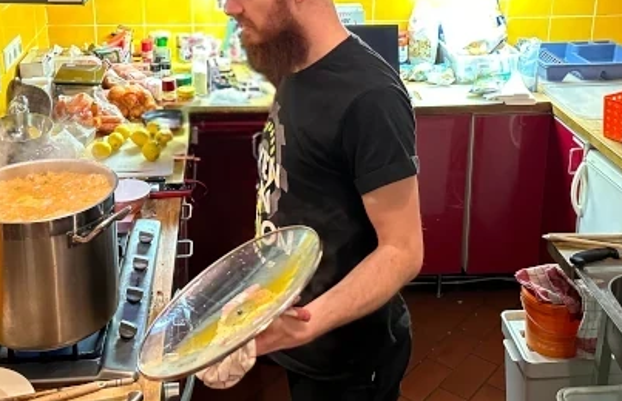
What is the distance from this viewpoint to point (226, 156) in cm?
310

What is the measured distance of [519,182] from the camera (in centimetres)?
323

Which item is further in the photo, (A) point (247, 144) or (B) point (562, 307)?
(A) point (247, 144)

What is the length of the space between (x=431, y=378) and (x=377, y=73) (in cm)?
171

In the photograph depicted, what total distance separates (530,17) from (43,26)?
2096 millimetres

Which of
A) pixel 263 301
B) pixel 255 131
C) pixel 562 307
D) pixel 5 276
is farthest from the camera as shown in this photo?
pixel 255 131

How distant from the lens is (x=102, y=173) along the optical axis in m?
1.69

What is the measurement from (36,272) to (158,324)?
0.30 metres

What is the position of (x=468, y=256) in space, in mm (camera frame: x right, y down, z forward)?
(641, 227, 3353)

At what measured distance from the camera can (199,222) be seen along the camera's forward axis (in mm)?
3223

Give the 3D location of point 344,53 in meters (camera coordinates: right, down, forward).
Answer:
(0.06, -0.28, 1.52)

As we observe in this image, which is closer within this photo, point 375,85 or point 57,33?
point 375,85

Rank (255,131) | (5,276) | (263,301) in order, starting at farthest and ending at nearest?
(255,131)
(5,276)
(263,301)

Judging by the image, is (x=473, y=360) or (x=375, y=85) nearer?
(x=375, y=85)

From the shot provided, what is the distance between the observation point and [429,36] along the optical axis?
11.0 feet

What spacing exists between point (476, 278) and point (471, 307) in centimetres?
15

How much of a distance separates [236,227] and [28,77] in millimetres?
979

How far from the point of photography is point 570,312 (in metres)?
2.19

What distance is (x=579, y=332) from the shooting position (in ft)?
7.23

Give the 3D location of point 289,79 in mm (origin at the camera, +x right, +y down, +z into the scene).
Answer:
(-43, -238, 1573)

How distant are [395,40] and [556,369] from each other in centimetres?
145

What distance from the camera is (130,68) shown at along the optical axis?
3132mm

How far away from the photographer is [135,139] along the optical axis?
8.52 ft
